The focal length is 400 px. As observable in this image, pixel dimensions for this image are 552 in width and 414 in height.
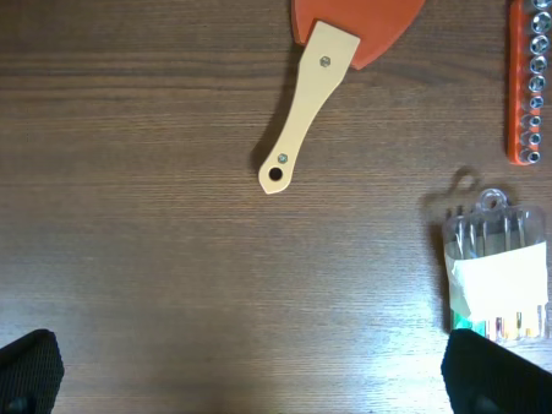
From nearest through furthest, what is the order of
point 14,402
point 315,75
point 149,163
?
point 14,402, point 315,75, point 149,163

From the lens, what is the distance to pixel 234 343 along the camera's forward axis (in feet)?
1.127

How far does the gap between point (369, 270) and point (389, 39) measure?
0.587ft

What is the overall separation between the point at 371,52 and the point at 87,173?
24.3 centimetres

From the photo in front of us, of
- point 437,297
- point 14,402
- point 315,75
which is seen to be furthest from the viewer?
point 437,297

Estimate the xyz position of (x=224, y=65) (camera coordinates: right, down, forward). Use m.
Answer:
(-0.040, -0.110, 0.306)

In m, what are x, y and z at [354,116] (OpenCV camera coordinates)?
(0.060, -0.070, 0.314)

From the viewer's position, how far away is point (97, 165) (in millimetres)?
317

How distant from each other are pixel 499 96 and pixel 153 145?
271mm

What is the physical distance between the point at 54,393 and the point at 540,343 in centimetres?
38.0

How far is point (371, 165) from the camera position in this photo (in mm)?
320

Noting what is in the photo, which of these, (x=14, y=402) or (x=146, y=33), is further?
(x=146, y=33)

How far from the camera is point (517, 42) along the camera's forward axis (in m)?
0.298

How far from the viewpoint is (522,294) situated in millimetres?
310

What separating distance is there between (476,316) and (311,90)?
0.692ft

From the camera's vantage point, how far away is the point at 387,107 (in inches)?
12.32

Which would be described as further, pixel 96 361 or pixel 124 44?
pixel 96 361

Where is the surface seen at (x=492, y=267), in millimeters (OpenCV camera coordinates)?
(158, 44, 302)

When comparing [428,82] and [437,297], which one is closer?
[428,82]

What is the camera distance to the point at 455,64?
0.308 metres

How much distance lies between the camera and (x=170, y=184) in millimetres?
320

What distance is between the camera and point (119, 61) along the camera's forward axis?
0.305 metres

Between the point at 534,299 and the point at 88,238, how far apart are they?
357 millimetres
